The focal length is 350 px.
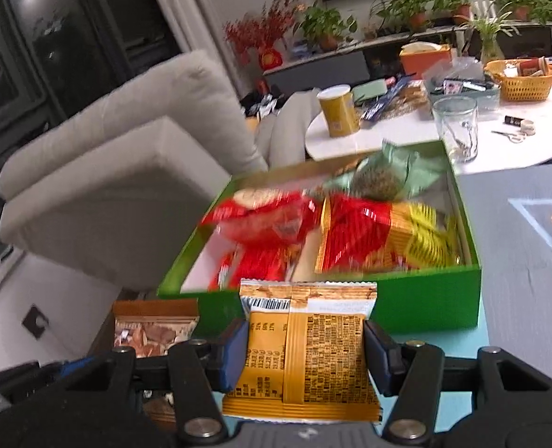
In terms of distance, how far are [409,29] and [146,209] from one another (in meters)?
2.151

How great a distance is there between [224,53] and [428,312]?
2.378 m

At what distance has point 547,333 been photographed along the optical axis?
196mm

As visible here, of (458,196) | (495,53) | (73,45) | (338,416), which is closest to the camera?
(338,416)

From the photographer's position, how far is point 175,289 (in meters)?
0.333

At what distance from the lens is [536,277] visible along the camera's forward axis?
0.238m

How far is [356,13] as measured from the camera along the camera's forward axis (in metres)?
2.010

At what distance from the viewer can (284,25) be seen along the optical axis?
209.2cm

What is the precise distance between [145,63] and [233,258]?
1.877m

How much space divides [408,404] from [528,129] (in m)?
0.758

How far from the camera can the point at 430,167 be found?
0.316 m

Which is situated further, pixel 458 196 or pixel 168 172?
pixel 168 172

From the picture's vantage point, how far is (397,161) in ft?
0.952

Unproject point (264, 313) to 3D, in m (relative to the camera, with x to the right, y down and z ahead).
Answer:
(-0.005, 0.036, 0.139)

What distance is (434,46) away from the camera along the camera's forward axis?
3.215ft

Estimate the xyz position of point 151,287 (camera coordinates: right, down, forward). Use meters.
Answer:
(-0.350, 0.174, 0.924)

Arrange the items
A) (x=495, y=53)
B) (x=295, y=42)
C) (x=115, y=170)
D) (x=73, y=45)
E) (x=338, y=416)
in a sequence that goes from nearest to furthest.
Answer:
(x=338, y=416) → (x=115, y=170) → (x=495, y=53) → (x=73, y=45) → (x=295, y=42)

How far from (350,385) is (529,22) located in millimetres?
2598

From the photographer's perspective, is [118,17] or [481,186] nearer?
[481,186]

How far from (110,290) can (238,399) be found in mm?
1345

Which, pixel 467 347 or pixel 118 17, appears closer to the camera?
pixel 467 347

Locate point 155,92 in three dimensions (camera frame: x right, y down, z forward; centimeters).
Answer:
(-19.0, -20.6, 49.4)

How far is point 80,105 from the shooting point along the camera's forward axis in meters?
1.414
